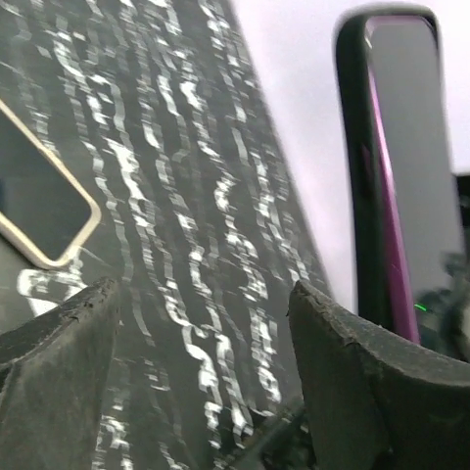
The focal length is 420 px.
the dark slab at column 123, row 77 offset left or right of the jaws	left 9.2 cm
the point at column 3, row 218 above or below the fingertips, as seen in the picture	above
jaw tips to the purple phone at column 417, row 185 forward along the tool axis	3.7 cm
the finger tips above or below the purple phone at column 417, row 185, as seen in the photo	below
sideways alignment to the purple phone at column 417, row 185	right 8.2 cm
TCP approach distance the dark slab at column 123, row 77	34.7 cm
